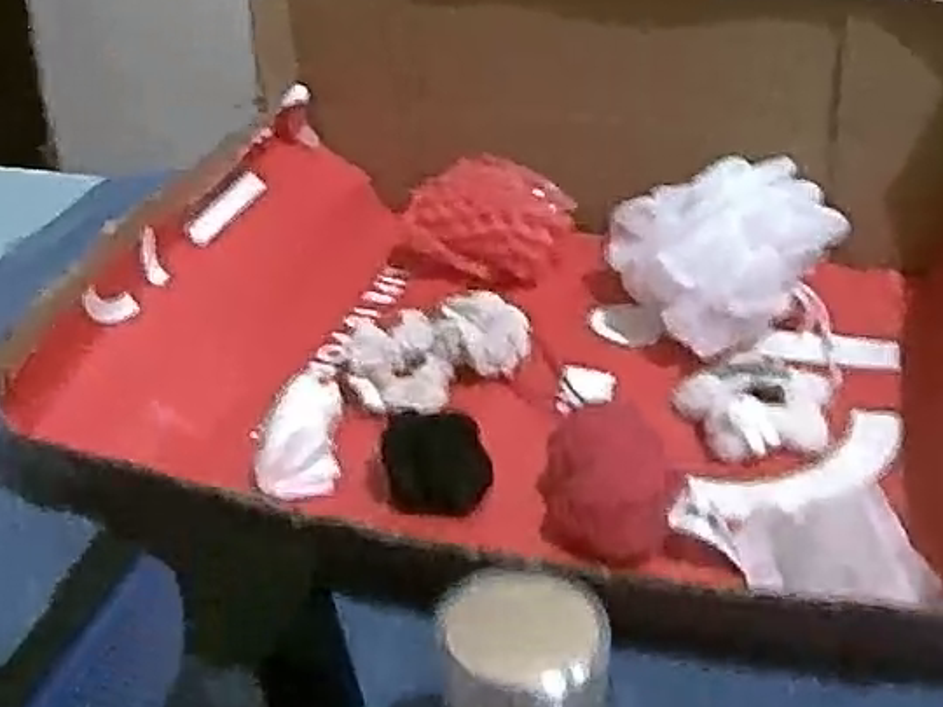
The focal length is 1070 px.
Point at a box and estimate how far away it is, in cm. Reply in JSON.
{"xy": [135, 386], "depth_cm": 39.7}
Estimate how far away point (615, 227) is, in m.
0.479
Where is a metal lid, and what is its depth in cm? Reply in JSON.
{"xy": [523, 638], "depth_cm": 22.6}
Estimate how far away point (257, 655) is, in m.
0.232
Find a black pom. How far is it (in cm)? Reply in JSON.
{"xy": [435, 465], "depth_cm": 35.2}
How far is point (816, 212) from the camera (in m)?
0.439
